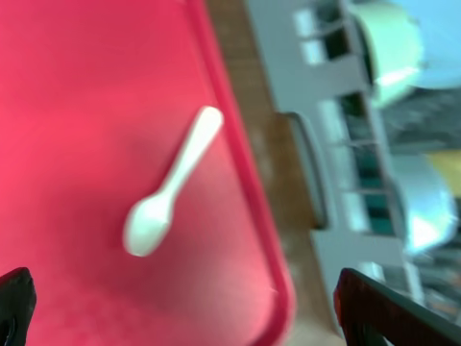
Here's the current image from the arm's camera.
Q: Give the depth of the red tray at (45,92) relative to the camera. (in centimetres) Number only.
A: 23.2
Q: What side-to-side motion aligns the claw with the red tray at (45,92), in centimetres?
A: 10.6 to the left
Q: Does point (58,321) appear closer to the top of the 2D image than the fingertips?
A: no
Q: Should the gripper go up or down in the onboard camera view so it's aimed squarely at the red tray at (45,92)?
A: up
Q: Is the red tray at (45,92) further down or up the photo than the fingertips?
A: up
